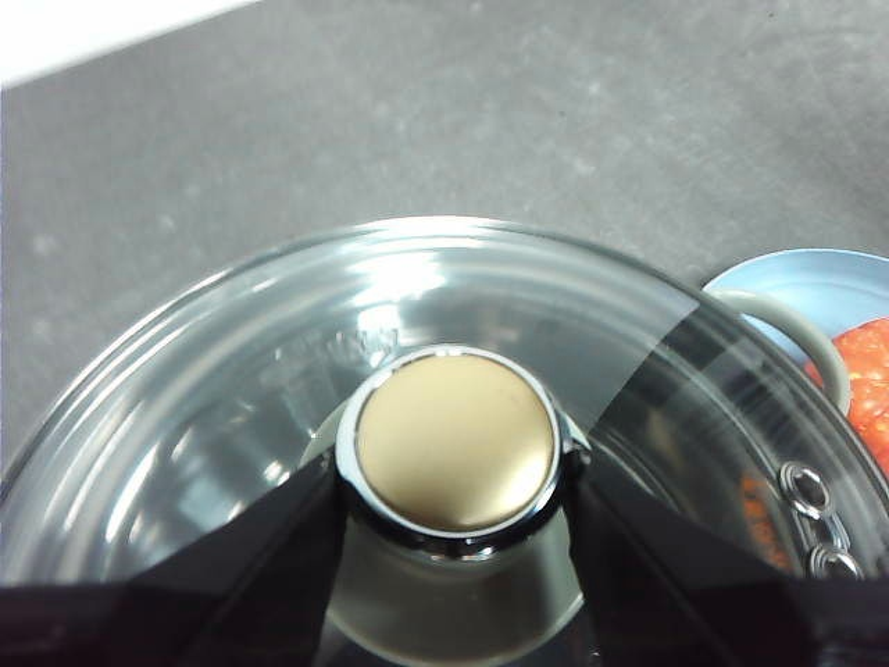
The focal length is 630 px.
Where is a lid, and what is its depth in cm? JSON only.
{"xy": [224, 389], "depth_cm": 22.6}
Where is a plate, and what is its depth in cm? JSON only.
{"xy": [838, 288], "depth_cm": 38.9}
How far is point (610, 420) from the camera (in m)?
0.238
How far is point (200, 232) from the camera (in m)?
0.429
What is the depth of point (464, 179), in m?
0.451
